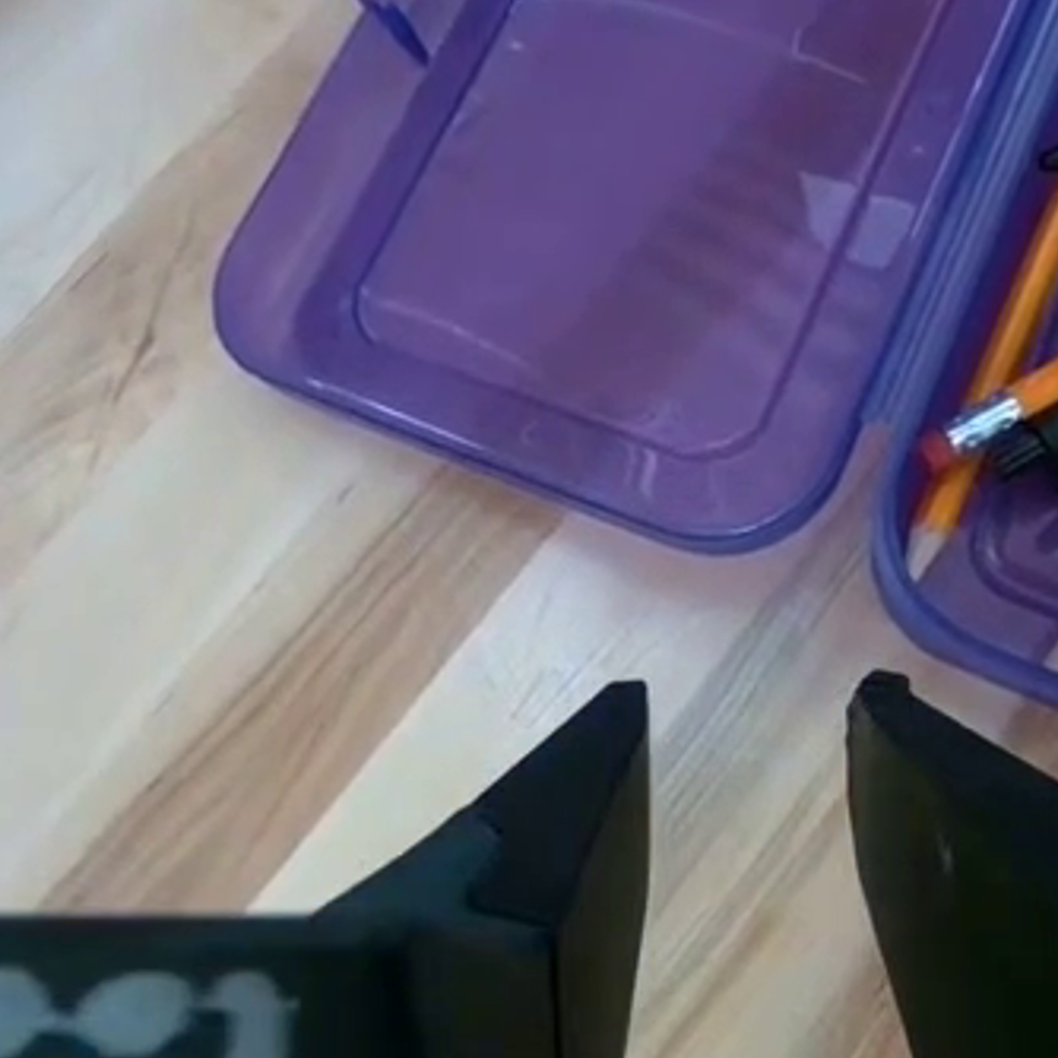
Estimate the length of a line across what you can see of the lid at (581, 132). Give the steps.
Real size ≈ 13.9 cm
Edge pixels: (349, 39), (919, 269)
Apparent size = √((919 − 349)² + (269 − 39)²) = 615 px
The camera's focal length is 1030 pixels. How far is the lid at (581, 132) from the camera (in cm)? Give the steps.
Depth = focal length × real size ÷ apparent size = 1030 × 13.9 ÷ 615 = 23.3 cm
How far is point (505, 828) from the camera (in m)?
0.07
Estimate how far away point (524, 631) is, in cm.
21.1
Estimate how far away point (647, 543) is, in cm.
21.4
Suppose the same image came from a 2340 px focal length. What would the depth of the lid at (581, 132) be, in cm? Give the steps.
Depth = focal length × real size ÷ apparent size = 2340 × 13.9 ÷ 615 = 52.9 cm
